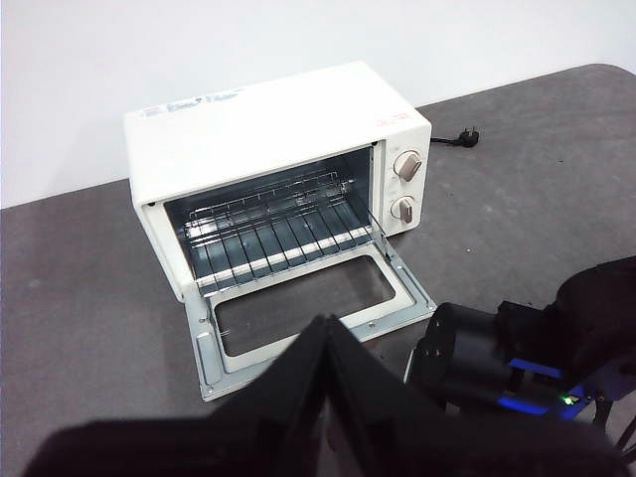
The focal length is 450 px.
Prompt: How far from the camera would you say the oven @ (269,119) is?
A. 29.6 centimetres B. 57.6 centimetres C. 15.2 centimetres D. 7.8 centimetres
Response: B

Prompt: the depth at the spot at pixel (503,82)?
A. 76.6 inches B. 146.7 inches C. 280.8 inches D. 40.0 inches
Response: D

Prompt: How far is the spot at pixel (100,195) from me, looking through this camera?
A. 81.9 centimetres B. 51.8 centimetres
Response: A

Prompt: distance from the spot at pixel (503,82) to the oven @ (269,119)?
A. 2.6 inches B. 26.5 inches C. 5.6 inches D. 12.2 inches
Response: B

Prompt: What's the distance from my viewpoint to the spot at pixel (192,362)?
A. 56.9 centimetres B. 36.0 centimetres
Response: A

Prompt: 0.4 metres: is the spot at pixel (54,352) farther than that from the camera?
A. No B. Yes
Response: B

